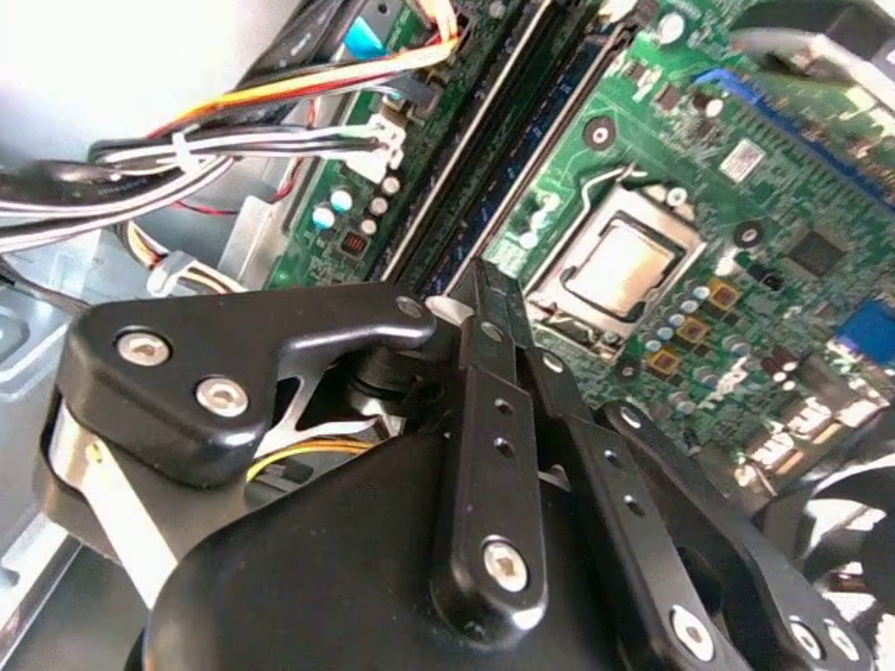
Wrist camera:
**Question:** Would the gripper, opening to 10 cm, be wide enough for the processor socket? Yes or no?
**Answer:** Yes.

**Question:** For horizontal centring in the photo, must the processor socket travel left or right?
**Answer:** Left.

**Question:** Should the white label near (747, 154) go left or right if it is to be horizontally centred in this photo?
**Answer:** Left.

